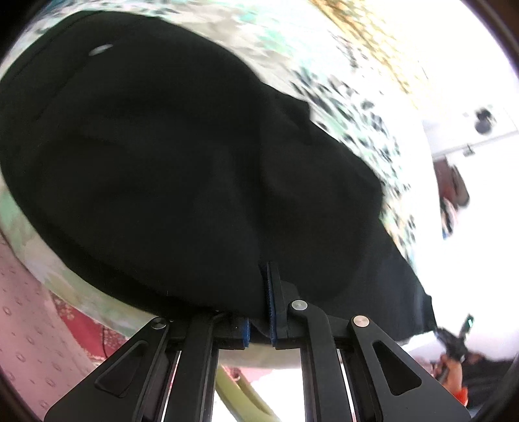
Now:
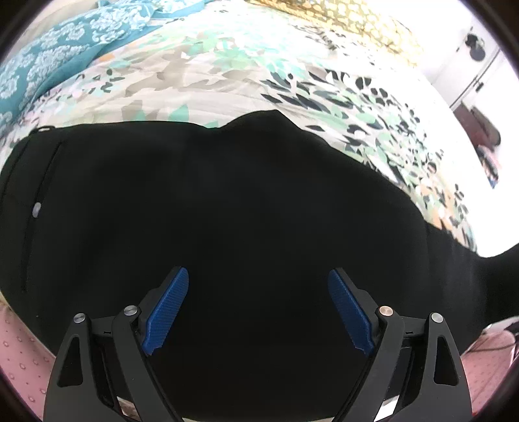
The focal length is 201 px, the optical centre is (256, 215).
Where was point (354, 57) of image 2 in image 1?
[368, 81]
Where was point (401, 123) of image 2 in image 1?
[384, 150]
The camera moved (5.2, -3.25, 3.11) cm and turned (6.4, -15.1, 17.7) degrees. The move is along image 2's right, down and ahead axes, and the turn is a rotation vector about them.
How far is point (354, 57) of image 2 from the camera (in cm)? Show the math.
Match in image 1: (368, 81)
Lens distortion: too large to triangulate
Depth ≈ 41.4 cm
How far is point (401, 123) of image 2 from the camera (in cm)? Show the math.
Match in image 1: (384, 150)
Lens distortion: too large to triangulate
Depth ≈ 29.9 cm
